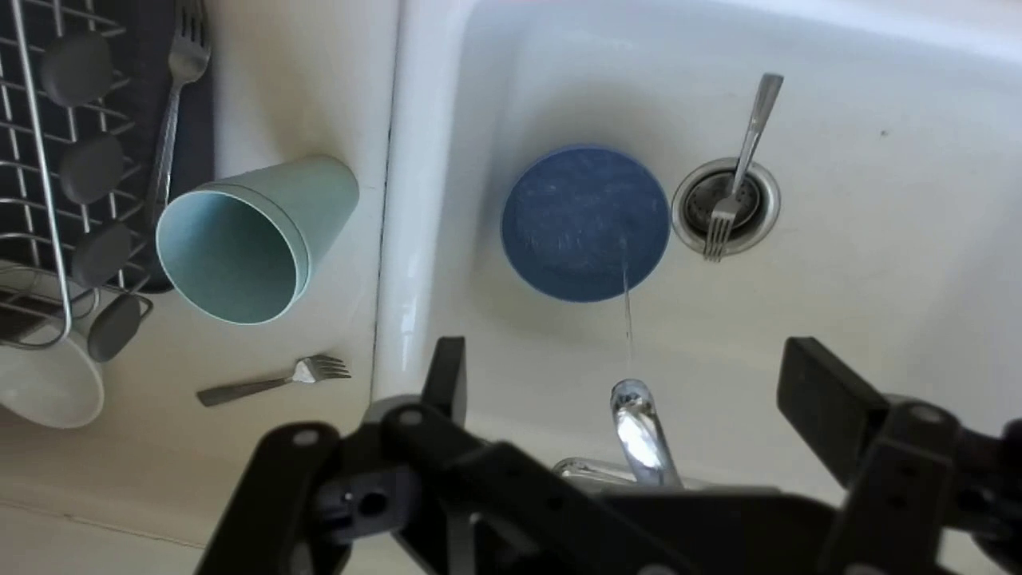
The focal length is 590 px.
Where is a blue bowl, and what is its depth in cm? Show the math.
Position in the image: (585, 224)
Edges: (501, 224), (671, 224)
Size in the image = 671 - 501 = 170 px
Physical size ~ 16.9 cm
Depth = focal length * physical size / size in the image = 590 * 16.9 / 170 = 58.7 cm
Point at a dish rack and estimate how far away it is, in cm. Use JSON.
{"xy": [80, 167], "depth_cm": 39.0}
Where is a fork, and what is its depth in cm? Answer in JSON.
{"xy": [739, 172], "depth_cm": 61.6}
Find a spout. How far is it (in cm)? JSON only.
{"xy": [645, 438], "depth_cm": 37.9}
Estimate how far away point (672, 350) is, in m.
0.712
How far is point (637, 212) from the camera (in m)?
0.579
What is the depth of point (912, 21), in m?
0.365
